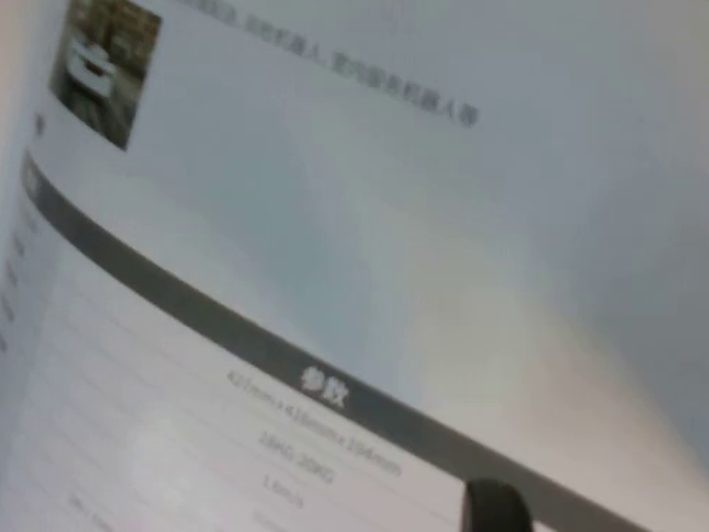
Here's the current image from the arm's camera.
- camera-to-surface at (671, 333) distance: 141 millimeters
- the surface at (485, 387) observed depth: 153 millimeters
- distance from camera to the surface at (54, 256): 190 millimeters
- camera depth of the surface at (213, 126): 166 millimeters
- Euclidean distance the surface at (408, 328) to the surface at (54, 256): 84 millimeters
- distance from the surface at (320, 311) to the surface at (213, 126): 41 millimeters
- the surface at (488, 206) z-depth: 148 millimeters
